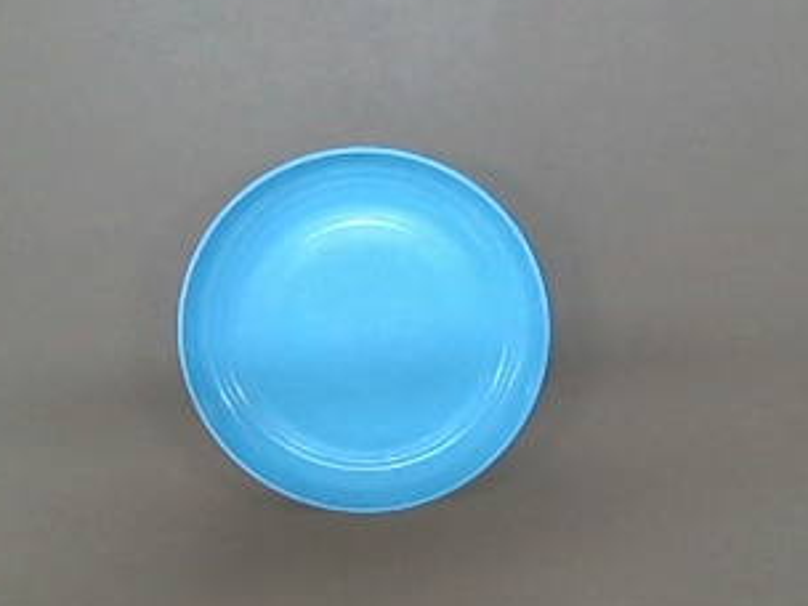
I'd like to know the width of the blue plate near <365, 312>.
8 inches
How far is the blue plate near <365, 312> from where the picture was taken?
22 inches
